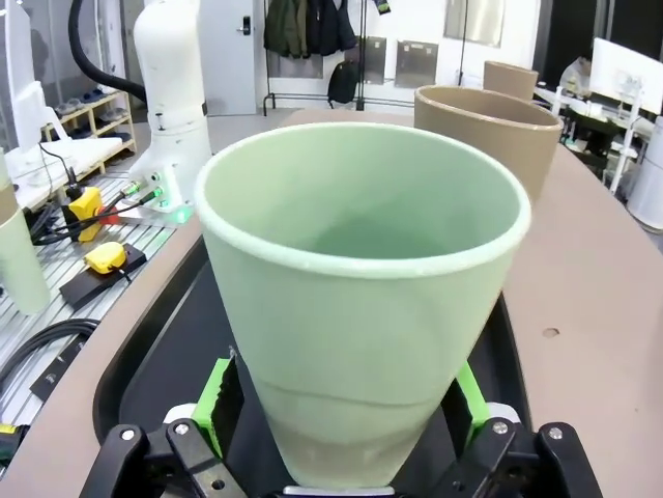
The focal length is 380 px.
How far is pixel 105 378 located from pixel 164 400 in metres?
0.04

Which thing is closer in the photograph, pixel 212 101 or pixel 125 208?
pixel 125 208

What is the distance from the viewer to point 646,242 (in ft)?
1.24

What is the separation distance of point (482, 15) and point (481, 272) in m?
4.25

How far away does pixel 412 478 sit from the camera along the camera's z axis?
0.569 ft

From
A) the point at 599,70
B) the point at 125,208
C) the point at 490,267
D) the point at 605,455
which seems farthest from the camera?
the point at 599,70

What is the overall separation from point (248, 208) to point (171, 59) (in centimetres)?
53.7

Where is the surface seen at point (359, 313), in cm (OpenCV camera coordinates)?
(0.5, 1.0, 7.2)

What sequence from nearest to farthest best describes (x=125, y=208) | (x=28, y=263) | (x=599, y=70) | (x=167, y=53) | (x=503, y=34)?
1. (x=28, y=263)
2. (x=167, y=53)
3. (x=125, y=208)
4. (x=599, y=70)
5. (x=503, y=34)

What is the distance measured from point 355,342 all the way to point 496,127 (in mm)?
130

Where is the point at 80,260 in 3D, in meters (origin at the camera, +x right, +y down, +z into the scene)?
(-0.448, 0.000, 0.558)

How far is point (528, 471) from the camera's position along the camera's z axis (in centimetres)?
8.6

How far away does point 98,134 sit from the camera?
248.0cm

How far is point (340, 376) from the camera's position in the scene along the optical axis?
8.4cm

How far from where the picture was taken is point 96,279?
497mm

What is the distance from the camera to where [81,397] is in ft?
0.66

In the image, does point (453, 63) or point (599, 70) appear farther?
point (453, 63)

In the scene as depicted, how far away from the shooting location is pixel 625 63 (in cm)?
188.2

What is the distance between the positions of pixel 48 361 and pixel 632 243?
0.78 metres

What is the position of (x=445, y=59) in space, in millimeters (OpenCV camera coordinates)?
(1174, -2115, 3436)

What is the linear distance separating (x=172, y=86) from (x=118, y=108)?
294.7cm

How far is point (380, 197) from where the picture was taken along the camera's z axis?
0.14 metres

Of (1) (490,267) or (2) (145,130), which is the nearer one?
(1) (490,267)
